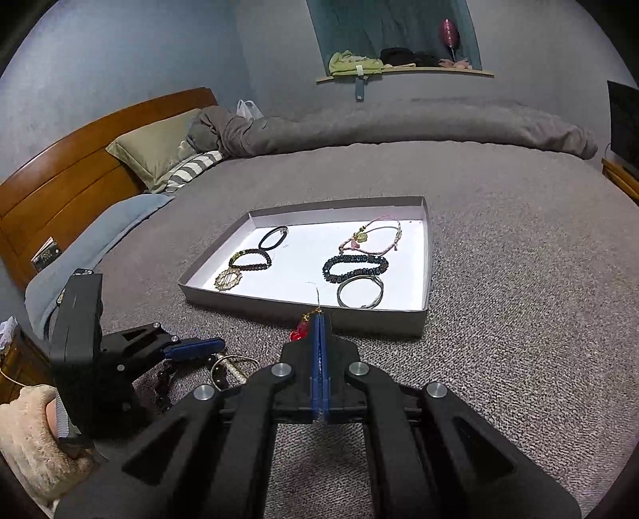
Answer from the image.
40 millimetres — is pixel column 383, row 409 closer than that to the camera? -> No
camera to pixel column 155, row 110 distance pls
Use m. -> Roughly 1.036 metres
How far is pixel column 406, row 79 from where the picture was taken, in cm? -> Roughly 154.1 centimetres
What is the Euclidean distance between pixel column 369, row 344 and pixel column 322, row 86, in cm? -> Roughly 231.3 centimetres
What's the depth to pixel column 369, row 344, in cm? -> Roughly 18.9 centimetres
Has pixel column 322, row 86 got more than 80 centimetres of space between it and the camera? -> Yes
